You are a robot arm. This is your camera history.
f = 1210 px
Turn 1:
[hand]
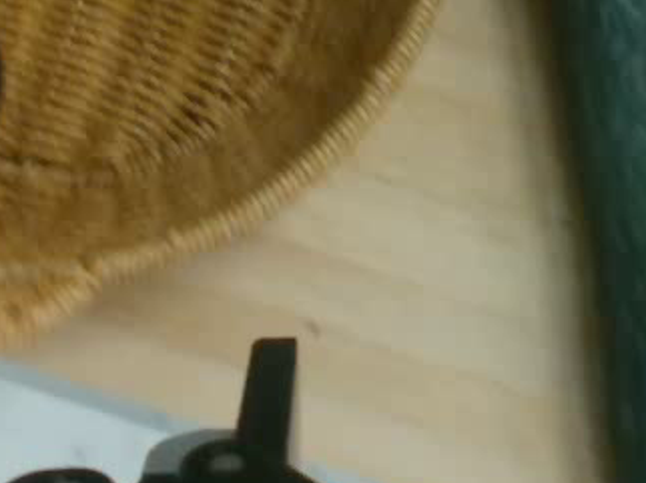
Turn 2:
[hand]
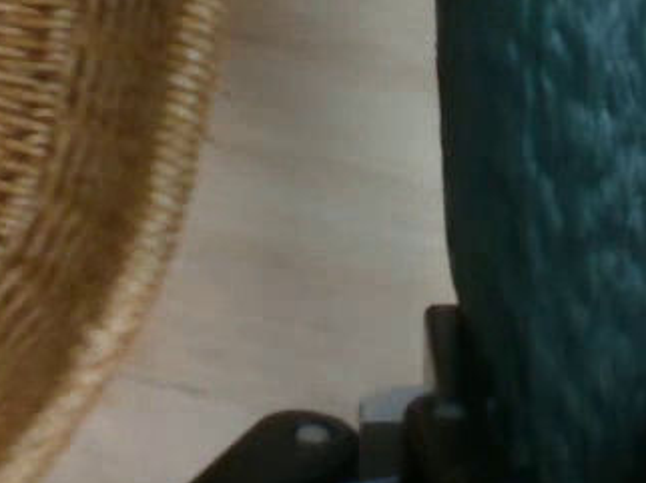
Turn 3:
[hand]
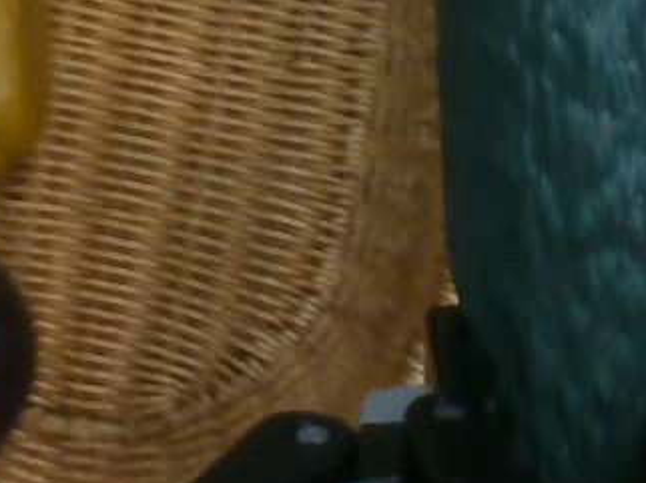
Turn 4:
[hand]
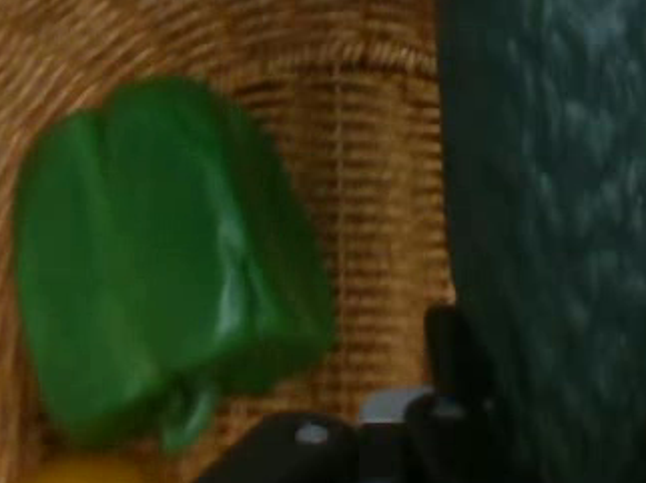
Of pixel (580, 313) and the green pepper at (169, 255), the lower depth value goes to pixel (580, 313).
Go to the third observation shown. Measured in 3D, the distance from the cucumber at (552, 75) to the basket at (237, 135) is 28.8 centimetres.
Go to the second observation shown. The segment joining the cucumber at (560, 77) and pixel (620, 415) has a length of 4.3 centimetres.
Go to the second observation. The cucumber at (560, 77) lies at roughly 14.2 centimetres from the camera.
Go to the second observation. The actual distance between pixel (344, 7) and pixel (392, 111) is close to 2.9 centimetres.
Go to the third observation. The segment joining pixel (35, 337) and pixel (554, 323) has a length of 28.2 centimetres.
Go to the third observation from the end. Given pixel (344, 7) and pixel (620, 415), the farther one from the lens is pixel (344, 7).
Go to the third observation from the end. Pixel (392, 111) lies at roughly 30.2 centimetres from the camera.
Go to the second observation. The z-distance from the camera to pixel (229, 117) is 30.4 centimetres.
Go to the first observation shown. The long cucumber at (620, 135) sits 40.3 centimetres from the camera.
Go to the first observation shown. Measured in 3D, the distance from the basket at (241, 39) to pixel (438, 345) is 13.2 centimetres.
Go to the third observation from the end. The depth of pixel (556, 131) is 14.3 centimetres.
